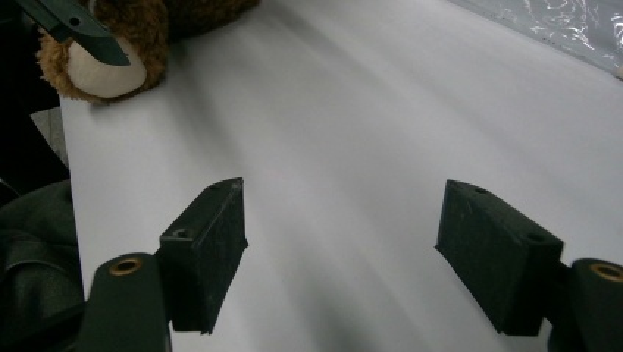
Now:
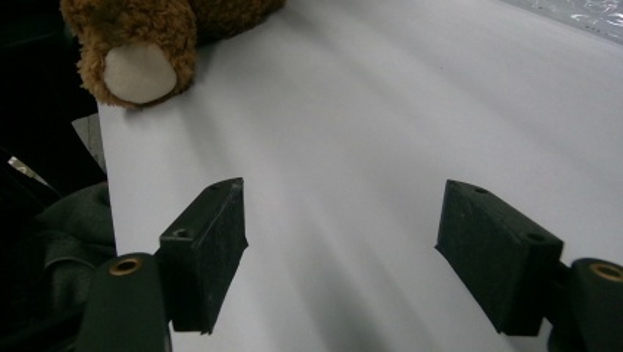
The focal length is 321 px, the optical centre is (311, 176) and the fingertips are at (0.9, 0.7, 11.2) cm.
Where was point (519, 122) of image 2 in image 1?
[485, 127]
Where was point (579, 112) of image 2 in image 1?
[538, 119]
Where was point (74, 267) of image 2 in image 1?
[39, 270]
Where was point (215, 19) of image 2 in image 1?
[187, 14]
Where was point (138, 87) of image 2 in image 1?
[105, 81]
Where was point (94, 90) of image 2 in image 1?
[56, 82]
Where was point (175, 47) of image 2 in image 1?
[145, 41]
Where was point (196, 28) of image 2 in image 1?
[167, 22]
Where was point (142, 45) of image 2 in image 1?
[109, 37]
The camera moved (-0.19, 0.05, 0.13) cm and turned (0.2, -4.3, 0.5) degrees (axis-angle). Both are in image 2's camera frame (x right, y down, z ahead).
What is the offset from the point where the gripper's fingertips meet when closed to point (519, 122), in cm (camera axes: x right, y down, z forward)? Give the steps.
Match in image 1: (485, 127)
Lens distortion: small
Without the rotation = (485, 127) rotated by (-0.2, 4.3, -0.5) degrees = (517, 124)
Parallax in x = 517 - 519 = -2 px, too small to triangulate
Depth ~ 16.1 cm
Right of the camera ~ 10.6 cm
Down from the camera ~ -2.7 cm
From the fingertips = (right, down, depth) - fingertips = (10.6, -2.7, 16.1) - (0.9, 0.7, 11.2) = (9.7, -3.4, 4.9) cm
Between the fingers? no
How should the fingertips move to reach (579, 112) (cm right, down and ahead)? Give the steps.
Match in image 1: (538, 119)
Lens distortion: small
Without the rotation = (538, 119) rotated by (-0.2, 4.3, -0.5) degrees = (576, 115)
Parallax in x = 576 - 579 = -3 px, too small to triangulate
Depth ~ 15.5 cm
Right of the camera ~ 13.1 cm
Down from the camera ~ -3.1 cm
From the fingertips = (right, down, depth) - fingertips = (13.1, -3.1, 15.5) - (0.9, 0.7, 11.2) = (12.2, -3.8, 4.3) cm
Between the fingers? no
